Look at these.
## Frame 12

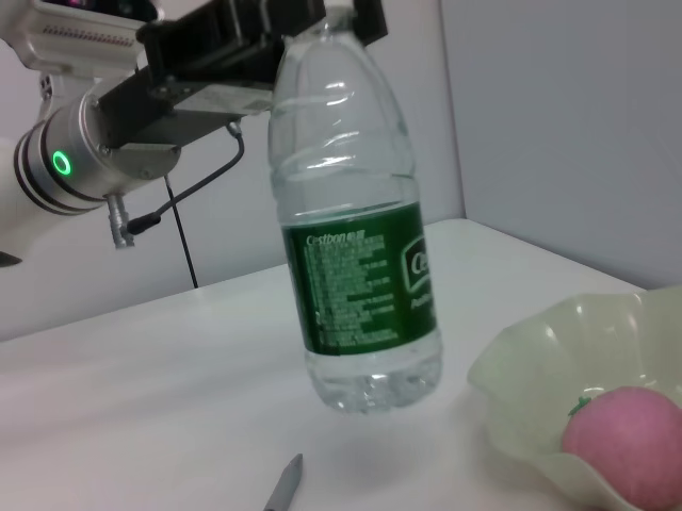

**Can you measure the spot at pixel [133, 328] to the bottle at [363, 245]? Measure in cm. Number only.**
48.6

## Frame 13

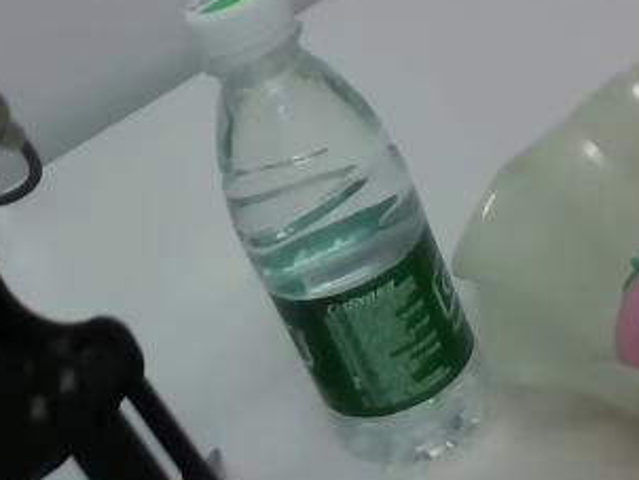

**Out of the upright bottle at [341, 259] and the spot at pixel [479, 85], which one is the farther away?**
spot at pixel [479, 85]

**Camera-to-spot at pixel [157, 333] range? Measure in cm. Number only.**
59.9

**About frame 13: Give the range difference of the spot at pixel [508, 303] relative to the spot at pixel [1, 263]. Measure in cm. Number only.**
-29.0

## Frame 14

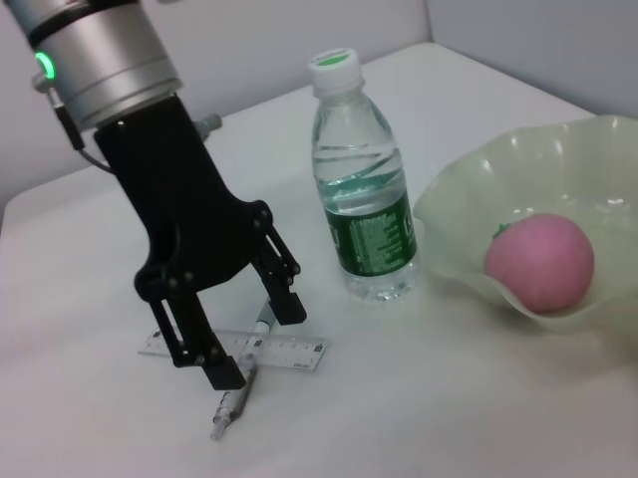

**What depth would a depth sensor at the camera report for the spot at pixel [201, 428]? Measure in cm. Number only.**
38.9

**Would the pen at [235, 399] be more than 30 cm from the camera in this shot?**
yep

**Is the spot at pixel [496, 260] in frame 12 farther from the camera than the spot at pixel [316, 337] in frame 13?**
yep

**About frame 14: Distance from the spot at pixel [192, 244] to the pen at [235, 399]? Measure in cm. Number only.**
13.6

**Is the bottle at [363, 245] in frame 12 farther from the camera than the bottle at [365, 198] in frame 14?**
nope

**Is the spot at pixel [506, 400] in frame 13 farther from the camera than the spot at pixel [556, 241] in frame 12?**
nope

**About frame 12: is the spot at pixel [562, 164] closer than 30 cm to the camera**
nope

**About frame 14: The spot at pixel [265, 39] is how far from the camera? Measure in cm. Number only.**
79.6

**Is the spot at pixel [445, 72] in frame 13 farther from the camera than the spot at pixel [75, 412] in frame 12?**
yep

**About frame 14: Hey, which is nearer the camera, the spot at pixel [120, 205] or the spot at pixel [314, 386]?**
spot at pixel [314, 386]

